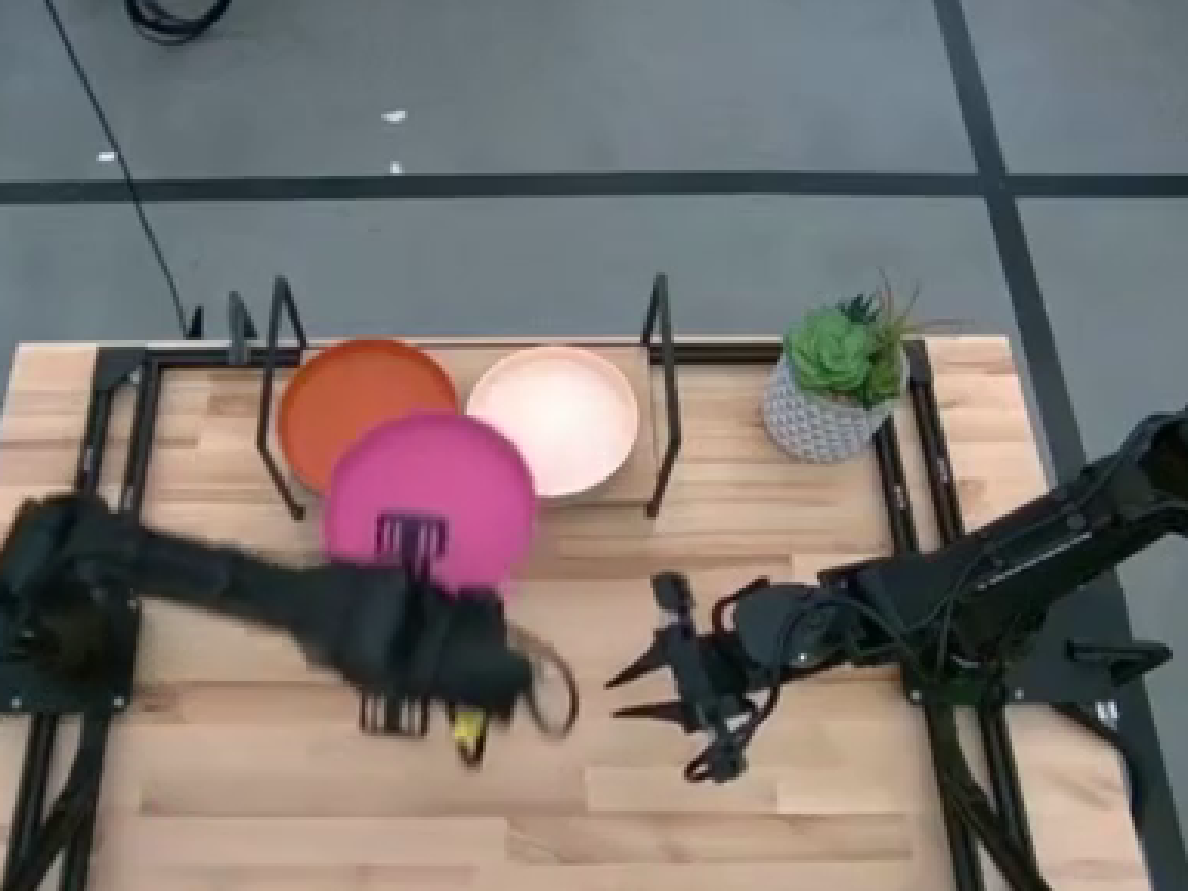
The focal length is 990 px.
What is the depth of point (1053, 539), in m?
0.71
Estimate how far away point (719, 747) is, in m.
0.81
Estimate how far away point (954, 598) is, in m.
0.76
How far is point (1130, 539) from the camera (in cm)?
76.7
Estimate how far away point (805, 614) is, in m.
0.73
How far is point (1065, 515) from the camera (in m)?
0.71
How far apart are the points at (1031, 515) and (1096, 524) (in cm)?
4.3
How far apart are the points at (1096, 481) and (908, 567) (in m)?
0.14
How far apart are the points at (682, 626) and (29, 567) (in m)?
0.52
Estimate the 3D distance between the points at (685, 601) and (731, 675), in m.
0.08
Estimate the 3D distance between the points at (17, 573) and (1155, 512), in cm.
78.3
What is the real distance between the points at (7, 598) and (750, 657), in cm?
56.5
